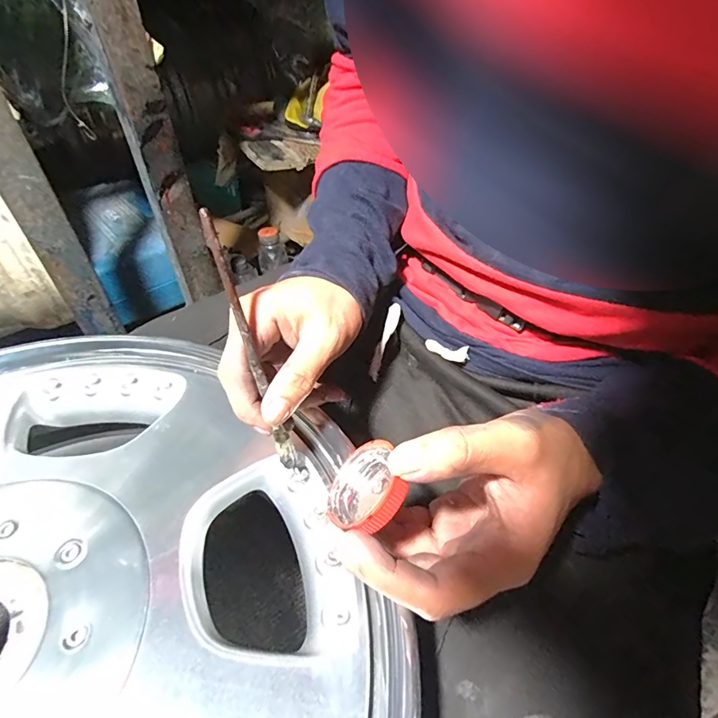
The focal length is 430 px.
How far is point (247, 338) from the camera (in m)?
0.252
